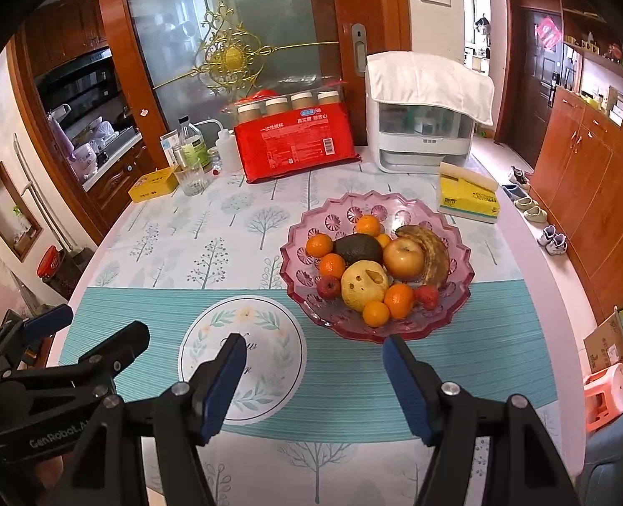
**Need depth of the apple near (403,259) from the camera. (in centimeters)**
34.6 centimeters

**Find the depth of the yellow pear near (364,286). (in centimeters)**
31.4 centimeters

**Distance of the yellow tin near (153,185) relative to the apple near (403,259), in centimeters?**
74.2 centimeters

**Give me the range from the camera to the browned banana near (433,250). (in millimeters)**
339 millimeters

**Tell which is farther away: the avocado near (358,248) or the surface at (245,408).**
the avocado near (358,248)

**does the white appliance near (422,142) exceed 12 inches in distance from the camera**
yes

